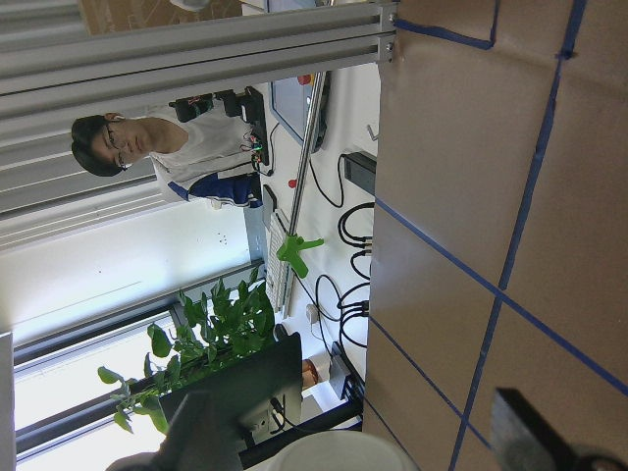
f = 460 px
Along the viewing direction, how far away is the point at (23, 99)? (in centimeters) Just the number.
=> 36.5
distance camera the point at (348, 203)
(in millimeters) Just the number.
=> 904
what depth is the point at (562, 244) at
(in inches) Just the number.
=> 16.3
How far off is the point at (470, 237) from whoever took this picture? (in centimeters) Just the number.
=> 51.9
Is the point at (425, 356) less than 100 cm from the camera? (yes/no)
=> Yes.
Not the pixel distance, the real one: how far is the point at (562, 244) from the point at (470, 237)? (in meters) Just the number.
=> 0.116
